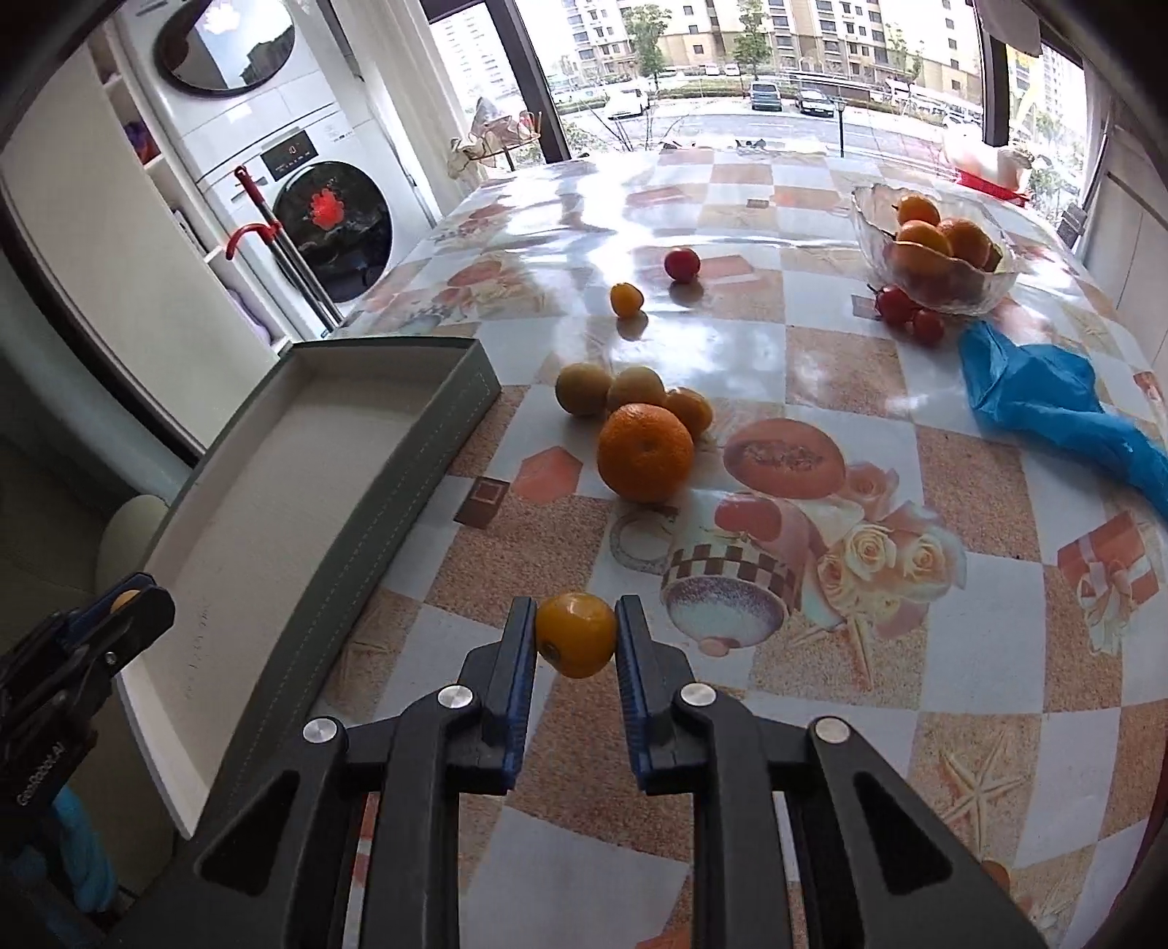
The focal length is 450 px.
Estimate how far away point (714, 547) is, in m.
0.161
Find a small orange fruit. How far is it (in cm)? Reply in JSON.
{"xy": [575, 636], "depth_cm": 10.6}
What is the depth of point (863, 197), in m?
0.206
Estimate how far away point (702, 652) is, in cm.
14.2
